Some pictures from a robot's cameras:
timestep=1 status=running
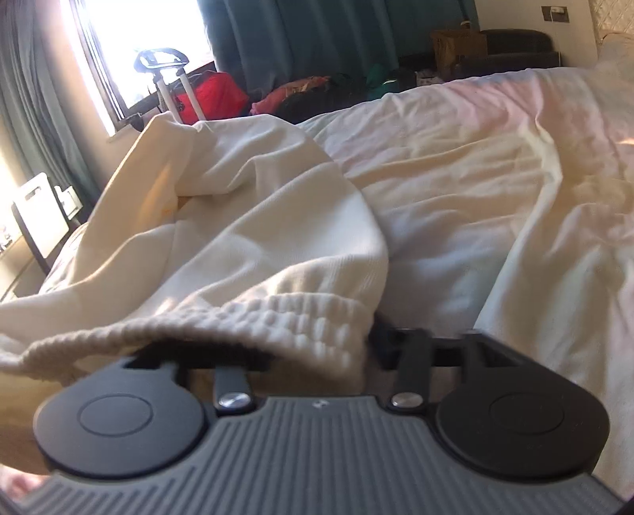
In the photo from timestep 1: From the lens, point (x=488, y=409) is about 0.049 m away.
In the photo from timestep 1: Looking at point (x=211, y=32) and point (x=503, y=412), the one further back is point (x=211, y=32).
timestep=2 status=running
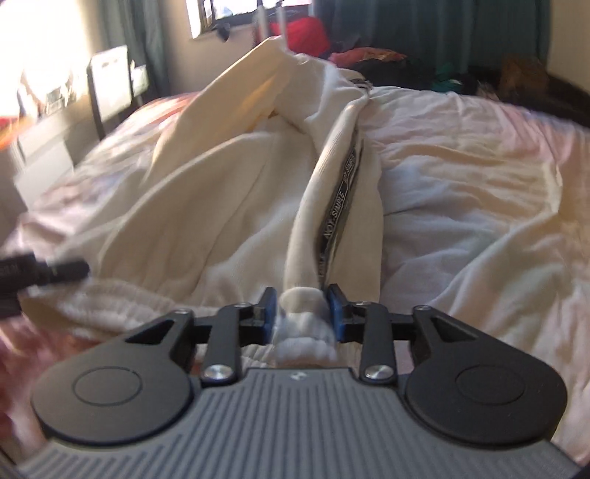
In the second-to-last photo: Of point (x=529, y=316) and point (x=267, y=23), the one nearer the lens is point (x=529, y=316).
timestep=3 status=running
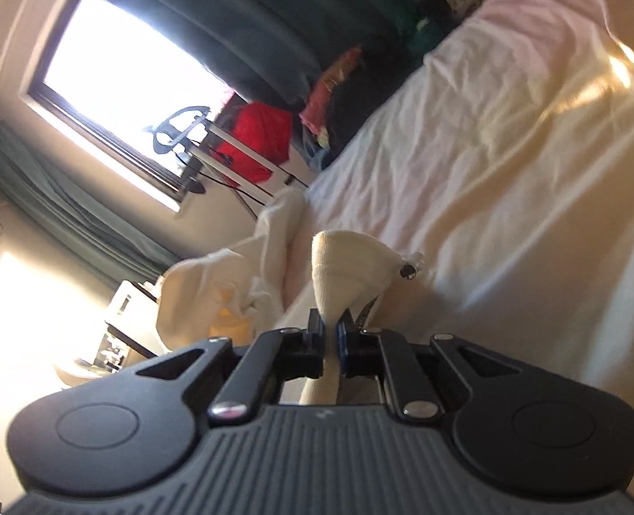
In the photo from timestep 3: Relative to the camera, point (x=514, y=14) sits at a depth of 0.307 m.
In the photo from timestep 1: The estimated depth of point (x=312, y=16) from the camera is 1.115 m.
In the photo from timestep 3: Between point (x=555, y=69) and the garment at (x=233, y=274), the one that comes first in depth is point (x=555, y=69).
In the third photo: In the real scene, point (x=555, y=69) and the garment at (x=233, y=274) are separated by 0.495 m, point to point.
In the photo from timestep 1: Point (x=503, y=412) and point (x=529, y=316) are 0.134 m apart.
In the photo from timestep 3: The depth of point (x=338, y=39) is 1.170 m.
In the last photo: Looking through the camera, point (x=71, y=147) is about 1.536 m away.
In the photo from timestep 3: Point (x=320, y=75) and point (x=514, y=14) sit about 1.051 m from each other.
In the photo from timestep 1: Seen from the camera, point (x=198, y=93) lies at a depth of 1.060 m.
